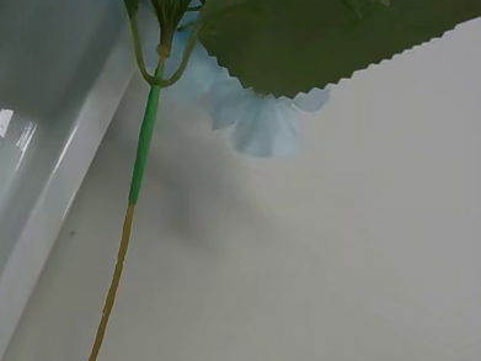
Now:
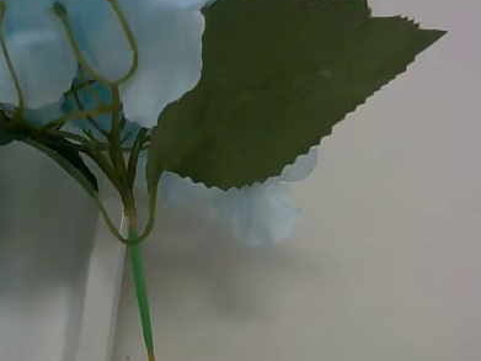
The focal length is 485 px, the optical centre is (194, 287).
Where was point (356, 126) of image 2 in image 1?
[334, 116]
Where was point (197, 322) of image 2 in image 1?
[152, 227]
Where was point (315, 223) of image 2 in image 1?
[280, 183]
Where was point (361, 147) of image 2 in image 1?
[333, 135]
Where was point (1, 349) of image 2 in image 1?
out of view
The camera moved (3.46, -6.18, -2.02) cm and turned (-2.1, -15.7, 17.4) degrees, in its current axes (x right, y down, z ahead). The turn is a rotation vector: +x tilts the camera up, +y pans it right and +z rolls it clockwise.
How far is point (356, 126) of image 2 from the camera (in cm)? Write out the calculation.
Match in image 1: (334, 116)
Lens distortion: small
With the camera's turn undone = (334, 116) rotated by (2.1, 15.7, -17.4) degrees = (424, 15)
Shift in y = 15 - 126 = -111 px
Pixels from centre = 15 - 287 = -272 px
Depth = (focal length × move down - pixels from centre × move ahead) / shift = (485 × (-6.18) - (-272) × (-2.02)) / (-111) = (-2997.3 - 549.44) / (-111) = -3546.74 / (-111) = 32.0 cm
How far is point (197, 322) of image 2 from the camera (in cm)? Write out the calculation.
Match in image 1: (152, 227)
Lens distortion: small
With the camera's turn undone = (152, 227) rotated by (2.1, 15.7, -17.4) degrees = (265, 204)
Shift in y = 204 - 322 = -118 px
Pixels from centre = 204 - 287 = -83 px
Depth = (focal length × move down - pixels from centre × move ahead) / shift = (485 × (-6.18) - (-83) × (-2.02)) / (-118) = (-2997.3 - 167.66) / (-118) = -3164.96 / (-118) = 26.8 cm
